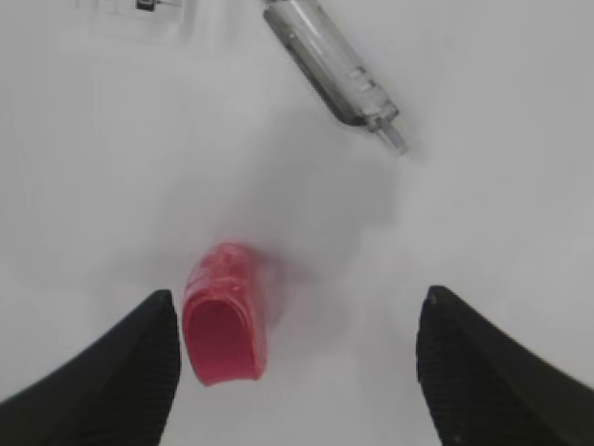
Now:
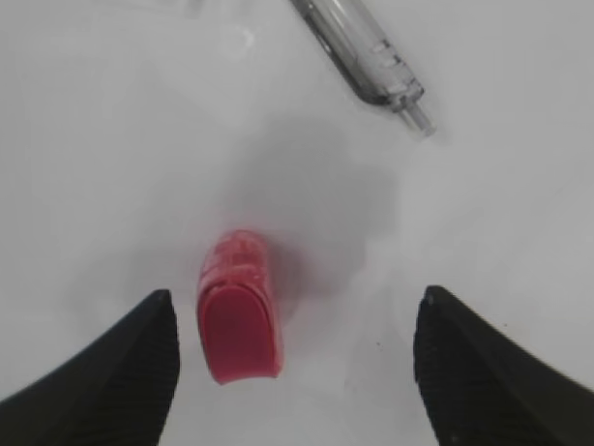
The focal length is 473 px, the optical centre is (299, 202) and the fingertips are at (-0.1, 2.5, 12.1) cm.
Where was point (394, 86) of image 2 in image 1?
[369, 108]
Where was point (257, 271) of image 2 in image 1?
[238, 283]
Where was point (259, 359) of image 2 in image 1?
[241, 363]
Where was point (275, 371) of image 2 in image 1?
[257, 374]
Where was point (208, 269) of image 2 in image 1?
[193, 281]
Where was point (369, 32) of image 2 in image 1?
[345, 59]
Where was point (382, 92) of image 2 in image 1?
[358, 114]
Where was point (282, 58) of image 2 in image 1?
[265, 83]
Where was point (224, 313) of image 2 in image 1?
[206, 322]
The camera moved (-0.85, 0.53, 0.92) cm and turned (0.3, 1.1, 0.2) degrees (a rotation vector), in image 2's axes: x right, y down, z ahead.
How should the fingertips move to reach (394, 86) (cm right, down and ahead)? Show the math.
In image 1: (369, 108)
Lens distortion: small
With the camera's turn undone = (369, 108) rotated by (-0.3, -1.1, -0.2) degrees = (359, 111)
Parallax in x = 359 - 394 = -35 px
Pixels from centre = 359 - 299 = 60 px
Depth = (focal length * move right - pixels from centre * move ahead) / parallax = (473 * (-0.85) - 60 * 0.92) / (-35) = (-402.05 - 55.2) / (-35) = -457.25 / (-35) = 13.1 cm
Right of the camera = (x - centre x) * depth / focal length = (394 - 299) * 13.1 / 473 = 2.6 cm
Down from the camera = (y - centre y) * depth / focal length = (86 - 202) * 13.1 / 473 = -3.2 cm
Offset = (right, down, depth) - fingertips = (2.6, -3.2, 13.1) - (-0.1, 2.5, 12.1) = (2.7, -5.7, 1.0) cm
Between the fingers? no
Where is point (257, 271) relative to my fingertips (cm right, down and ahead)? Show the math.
In image 1: (238, 283)
Lens distortion: small
With the camera's turn undone = (238, 283) rotated by (-0.3, -1.1, -0.2) degrees = (229, 286)
Parallax in x = 229 - 257 = -28 px
Pixels from centre = 229 - 299 = -70 px
Depth = (focal length * move right - pixels from centre * move ahead) / parallax = (473 * (-0.85) - (-70) * 0.92) / (-28) = (-402.05 - (-64.4)) / (-28) = -337.65 / (-28) = 12.1 cm
Right of the camera = (x - centre x) * depth / focal length = (257 - 299) * 12.1 / 473 = -1.1 cm
Down from the camera = (y - centre y) * depth / focal length = (271 - 202) * 12.1 / 473 = 1.8 cm
Offset = (right, down, depth) - fingertips = (-1.1, 1.8, 12.1) - (-0.1, 2.5, 12.1) = (-1.0, -0.7, 0.0) cm
Between the fingers? yes
